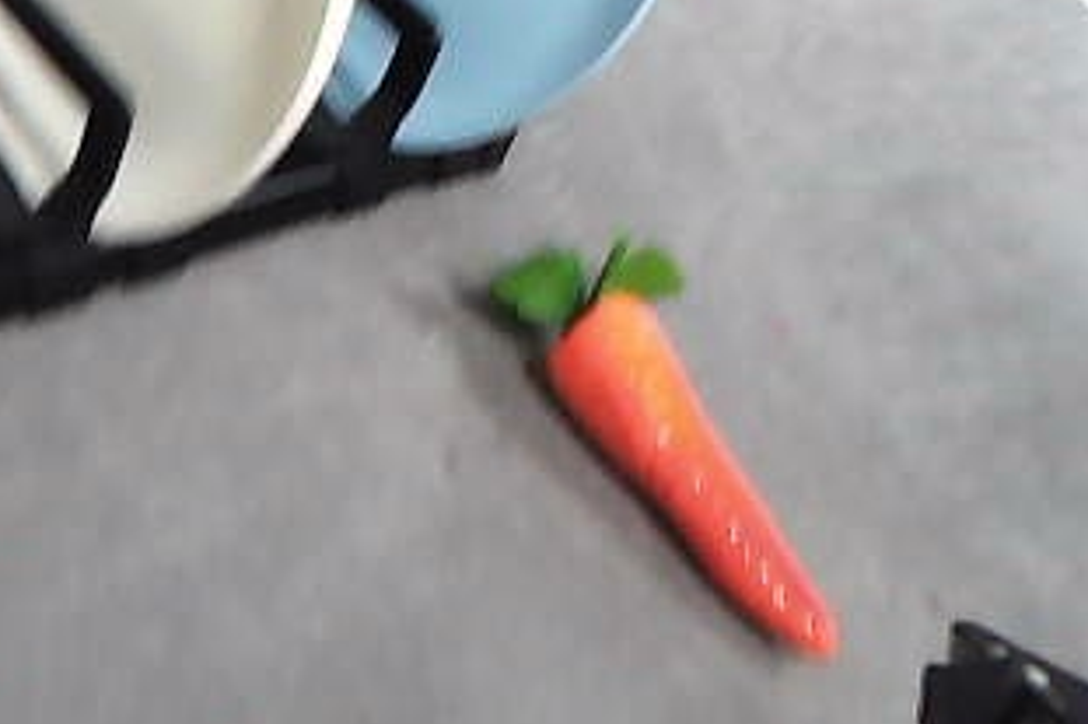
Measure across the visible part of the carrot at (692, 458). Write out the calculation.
Real size ≈ 16.9 cm
Edges: (570, 254), (809, 652)
Size in the image = √((809 - 570)² + (652 - 254)²) = 464 px
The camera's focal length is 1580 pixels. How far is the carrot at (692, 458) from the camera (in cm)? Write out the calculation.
Distance from the camera = focal length × real size / size in the image = 1580 × 16.9 / 464 = 57.5 cm
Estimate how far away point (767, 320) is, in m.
0.648
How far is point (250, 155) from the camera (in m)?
0.470
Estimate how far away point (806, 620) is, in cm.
51.6
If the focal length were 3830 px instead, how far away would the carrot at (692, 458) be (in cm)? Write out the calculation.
Distance from the camera = focal length × real size / size in the image = 3830 × 16.9 / 464 = 139.5 cm
